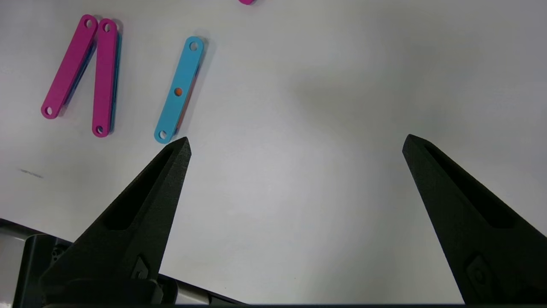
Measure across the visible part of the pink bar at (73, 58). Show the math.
True size ≈ 12.9 cm
Edges: (47, 118), (92, 17)
Size in pixels = √((92 − 47)² + (118 − 17)²) = 111 px
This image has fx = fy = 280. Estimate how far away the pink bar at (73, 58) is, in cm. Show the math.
Distance = focal length × true size / size in pixels = 280 × 12.9 / 111 = 32.5 cm
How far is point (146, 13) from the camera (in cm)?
30.3
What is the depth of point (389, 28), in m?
0.28
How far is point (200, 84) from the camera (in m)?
0.31
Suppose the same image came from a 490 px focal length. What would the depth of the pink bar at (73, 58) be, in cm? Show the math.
Distance = focal length × true size / size in pixels = 490 × 12.9 / 111 = 56.9 cm
